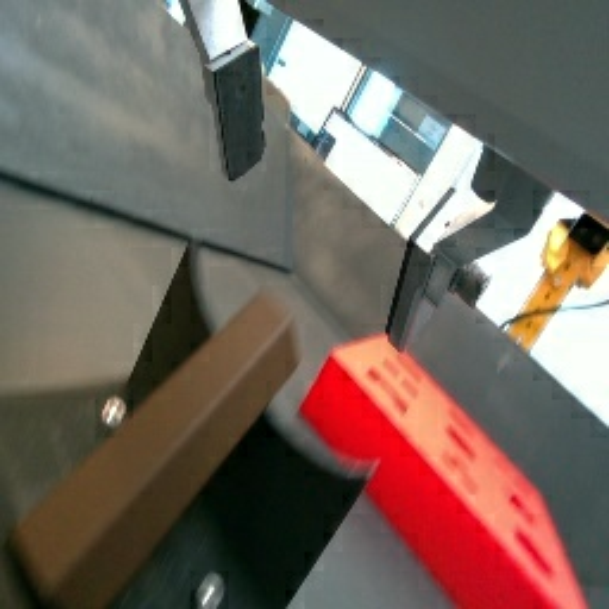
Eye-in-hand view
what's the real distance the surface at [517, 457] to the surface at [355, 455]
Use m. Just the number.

0.310

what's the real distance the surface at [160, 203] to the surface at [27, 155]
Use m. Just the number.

0.127

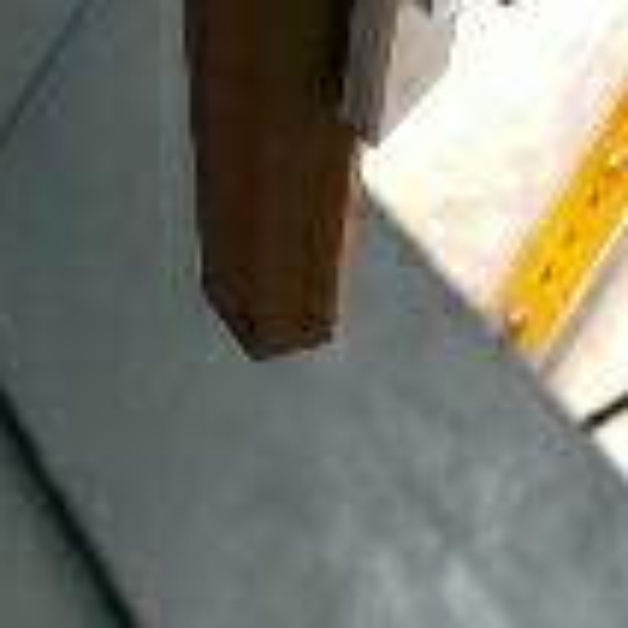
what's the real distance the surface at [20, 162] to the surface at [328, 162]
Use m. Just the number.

0.368

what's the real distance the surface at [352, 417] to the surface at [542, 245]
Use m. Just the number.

0.148

